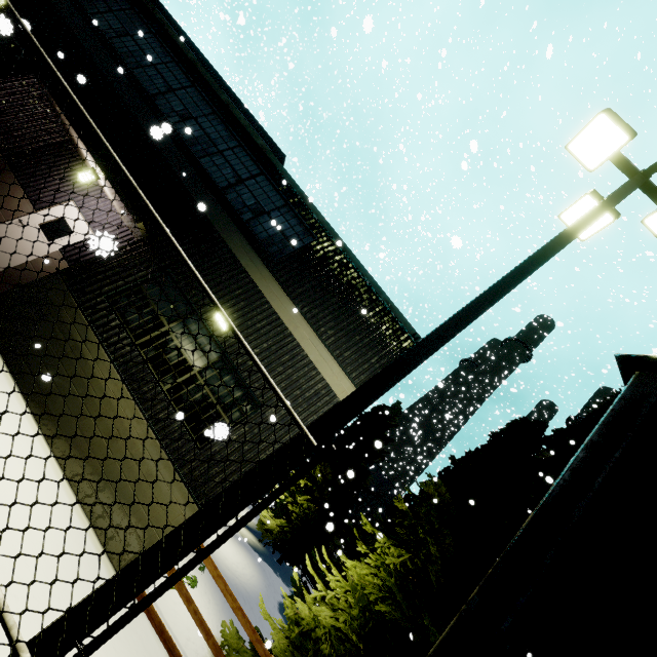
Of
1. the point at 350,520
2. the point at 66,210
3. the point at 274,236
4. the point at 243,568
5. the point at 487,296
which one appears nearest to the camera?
the point at 487,296

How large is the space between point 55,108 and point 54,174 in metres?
2.08

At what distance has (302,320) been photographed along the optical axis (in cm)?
806

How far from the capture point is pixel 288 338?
7816 millimetres

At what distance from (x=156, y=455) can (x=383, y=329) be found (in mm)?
5746

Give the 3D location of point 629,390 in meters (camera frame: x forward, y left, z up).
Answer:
(1.59, -1.46, -0.30)

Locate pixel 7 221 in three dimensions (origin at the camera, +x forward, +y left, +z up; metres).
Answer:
(9.34, 9.12, 3.05)

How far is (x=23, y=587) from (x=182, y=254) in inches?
174

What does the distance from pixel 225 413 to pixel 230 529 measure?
5.52 metres

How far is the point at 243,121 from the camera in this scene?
986 cm

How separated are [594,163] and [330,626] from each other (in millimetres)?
10668

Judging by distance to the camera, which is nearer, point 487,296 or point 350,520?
point 487,296

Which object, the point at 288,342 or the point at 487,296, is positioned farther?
the point at 288,342

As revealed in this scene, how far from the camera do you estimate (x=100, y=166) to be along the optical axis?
7.78 metres

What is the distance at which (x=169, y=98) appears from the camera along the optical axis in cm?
991

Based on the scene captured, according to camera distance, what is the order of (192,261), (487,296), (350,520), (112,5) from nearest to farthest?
(487,296)
(192,261)
(112,5)
(350,520)

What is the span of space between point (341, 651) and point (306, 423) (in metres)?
4.82

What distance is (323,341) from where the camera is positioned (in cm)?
793

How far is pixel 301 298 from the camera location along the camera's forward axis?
27.2 feet

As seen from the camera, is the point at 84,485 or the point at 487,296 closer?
the point at 487,296

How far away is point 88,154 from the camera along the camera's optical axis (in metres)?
8.12

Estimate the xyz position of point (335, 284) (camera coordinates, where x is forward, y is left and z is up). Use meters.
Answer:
(8.66, -0.18, 1.15)

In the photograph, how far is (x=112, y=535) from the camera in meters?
5.73
